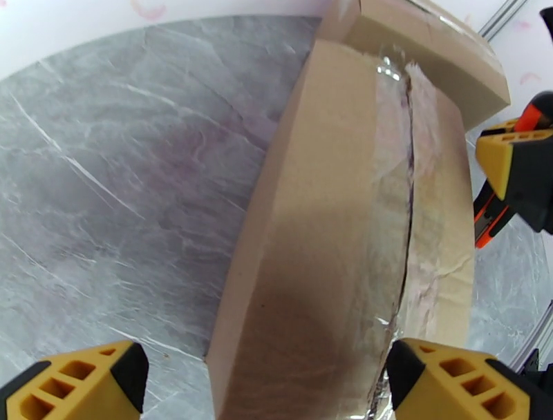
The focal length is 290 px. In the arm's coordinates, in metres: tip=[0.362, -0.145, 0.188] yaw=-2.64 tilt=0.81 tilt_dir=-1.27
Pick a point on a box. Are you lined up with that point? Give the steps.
Box: pixel (332, 262)
Going straight down, the gripper lands at: (267, 351)
Error right in the picture ≈ 0.028 m
Error up in the picture ≈ 0.036 m
Picture right, in the arm's axes = (cos(yaw), sin(yaw)) = (cos(-2.64), sin(-2.64)) = (-0.877, -0.481)
Picture up, in the arm's axes = (-sin(yaw), cos(yaw)) = (0.481, -0.877)
Move = error right · picture right + error up · picture up = 0.028 · (-0.877, -0.481) + 0.036 · (0.481, -0.877) = (-0.007, -0.045) m
Target = tip + move = (0.362, -0.145) + (-0.007, -0.045) = (0.355, -0.190) m
Distance to move = √((-0.007)² + (-0.045)²) = 0.046 m
Lined up (within 0.02 m)? 0.046 ≥ 0.02, so no
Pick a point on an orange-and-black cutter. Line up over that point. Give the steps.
Orange-and-black cutter: pixel (493, 221)
Going straight down, the gripper lands at: (267, 351)
Error right in the picture ≈ 0.170 m
Error up in the picture ≈ 0.065 m
Picture right, in the arm's axes = (cos(yaw), sin(yaw)) = (cos(-2.64), sin(-2.64)) = (-0.877, -0.481)
Picture up, in the arm's axes = (-sin(yaw), cos(yaw)) = (0.481, -0.877)
Move = error right · picture right + error up · picture up = 0.170 · (-0.877, -0.481) + 0.065 · (0.481, -0.877) = (-0.118, -0.139) m
Target = tip + move = (0.362, -0.145) + (-0.118, -0.139) = (0.244, -0.284) m
Distance to move = √((-0.118)² + (-0.139)²) = 0.182 m
Lined up before moving (within 0.02 m)? 0.182 ≥ 0.02, so no
